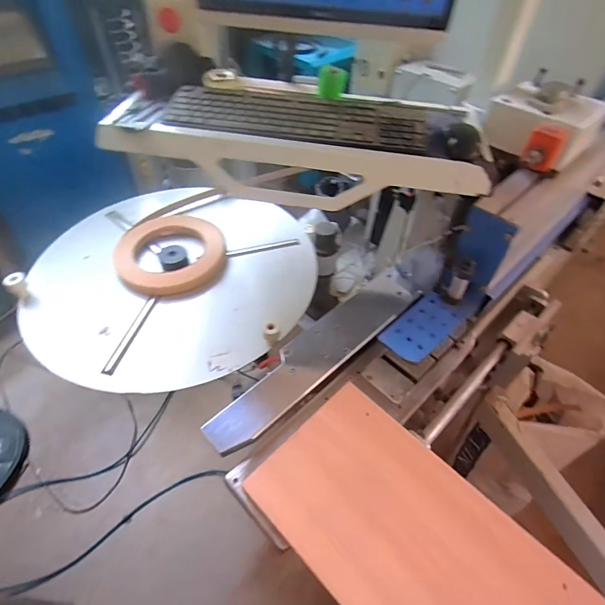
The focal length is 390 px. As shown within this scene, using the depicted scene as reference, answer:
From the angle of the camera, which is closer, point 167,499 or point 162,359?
point 162,359

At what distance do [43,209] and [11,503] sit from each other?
3.235 ft

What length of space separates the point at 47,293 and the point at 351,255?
884 millimetres

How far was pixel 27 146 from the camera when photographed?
122.0 centimetres

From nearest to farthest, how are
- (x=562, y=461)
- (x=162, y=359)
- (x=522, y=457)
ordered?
(x=162, y=359), (x=522, y=457), (x=562, y=461)

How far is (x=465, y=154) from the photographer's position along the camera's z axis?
1.982ft

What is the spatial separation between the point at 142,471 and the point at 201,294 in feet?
2.946

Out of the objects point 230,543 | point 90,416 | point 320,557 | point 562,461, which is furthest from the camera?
point 90,416

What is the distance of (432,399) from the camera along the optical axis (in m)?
0.755

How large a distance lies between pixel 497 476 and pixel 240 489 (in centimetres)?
87.7

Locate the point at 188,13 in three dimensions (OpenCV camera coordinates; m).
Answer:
(-0.203, -0.513, 0.686)

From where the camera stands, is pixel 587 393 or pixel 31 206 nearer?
pixel 587 393

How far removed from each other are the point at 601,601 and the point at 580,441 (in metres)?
0.591

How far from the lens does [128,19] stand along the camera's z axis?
142.4 cm

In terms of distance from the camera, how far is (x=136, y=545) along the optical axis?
48.41 inches

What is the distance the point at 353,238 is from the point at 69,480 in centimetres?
131.9

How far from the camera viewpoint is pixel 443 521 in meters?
0.517

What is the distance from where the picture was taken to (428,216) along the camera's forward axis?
87.5 centimetres

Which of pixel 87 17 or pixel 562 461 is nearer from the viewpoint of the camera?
pixel 562 461

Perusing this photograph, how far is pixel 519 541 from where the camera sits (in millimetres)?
510

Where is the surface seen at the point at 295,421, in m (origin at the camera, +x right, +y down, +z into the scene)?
(-0.011, 0.196, 0.636)

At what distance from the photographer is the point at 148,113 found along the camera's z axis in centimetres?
64.7

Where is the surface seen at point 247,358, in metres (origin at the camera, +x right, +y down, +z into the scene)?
(-0.107, 0.109, 0.753)
